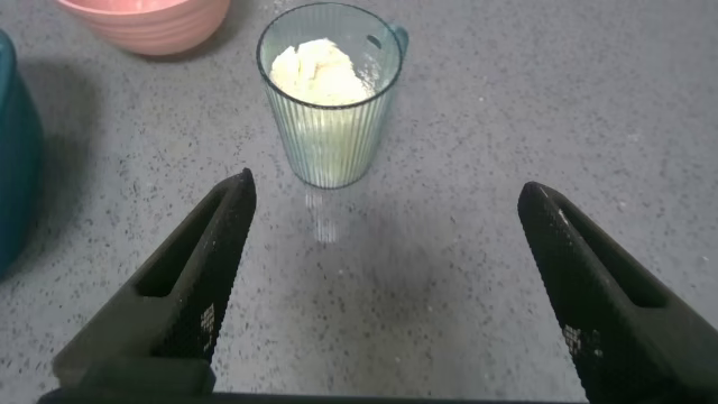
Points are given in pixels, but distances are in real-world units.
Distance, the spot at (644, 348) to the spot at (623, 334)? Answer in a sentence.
The distance separating the spot at (644, 348) and the spot at (623, 334) is roughly 0.2 inches.
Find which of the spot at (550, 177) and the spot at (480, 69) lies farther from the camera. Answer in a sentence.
Comparing the spot at (550, 177) with the spot at (480, 69), the object at greater depth is the spot at (480, 69).
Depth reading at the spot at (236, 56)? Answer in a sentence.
From the viewpoint of this photo, the spot at (236, 56) is 13.6 inches away.
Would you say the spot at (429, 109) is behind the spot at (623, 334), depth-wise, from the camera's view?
yep
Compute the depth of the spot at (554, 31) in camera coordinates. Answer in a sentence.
The camera is separated from the spot at (554, 31) by 15.4 inches.
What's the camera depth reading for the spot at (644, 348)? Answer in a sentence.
Seen from the camera, the spot at (644, 348) lies at a depth of 2.6 inches.
